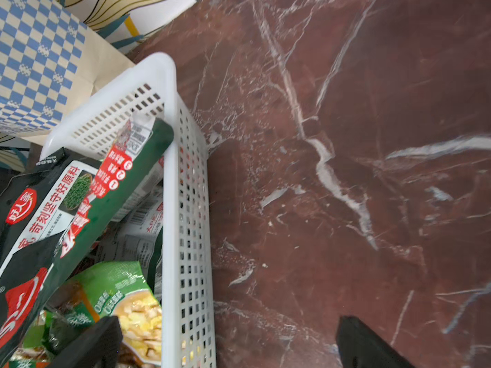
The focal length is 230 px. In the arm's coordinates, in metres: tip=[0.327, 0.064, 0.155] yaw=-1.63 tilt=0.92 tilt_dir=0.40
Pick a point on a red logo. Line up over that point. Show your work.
Red logo: pixel (27, 201)
Spot straight below the gripper: (305, 303)
Error right in the picture ≈ -0.313 m
Error up in the picture ≈ 0.105 m
Picture right, in the arm's axes = (cos(yaw), sin(yaw)) = (cos(-1.63), sin(-1.63)) = (-0.059, -0.998)
Picture up, in the arm's axes = (-sin(yaw), cos(yaw)) = (0.998, -0.059)
Move = error right × picture right + error up × picture up = -0.313 × (-0.059, -0.998) + 0.105 × (0.998, -0.059) = (0.123, 0.306) m
Target = tip + move = (0.327, 0.064) + (0.123, 0.306) = (0.450, 0.370) m
Length of the move = √(0.123² + 0.306²) = 0.330 m
Lined up before the move (within 0.02 m)? 0.330 ≥ 0.02, so no
